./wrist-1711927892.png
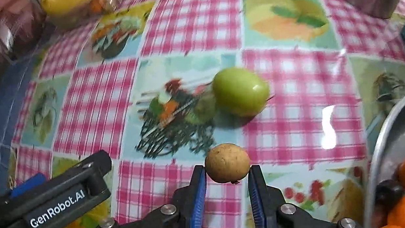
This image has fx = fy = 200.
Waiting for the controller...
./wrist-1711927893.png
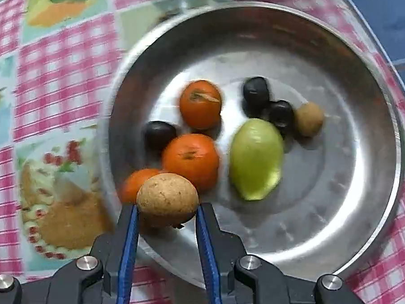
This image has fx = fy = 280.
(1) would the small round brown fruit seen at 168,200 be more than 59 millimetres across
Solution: no
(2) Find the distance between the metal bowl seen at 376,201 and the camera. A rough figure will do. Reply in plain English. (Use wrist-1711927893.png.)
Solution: The metal bowl seen at 376,201 sits about 150 millimetres away.
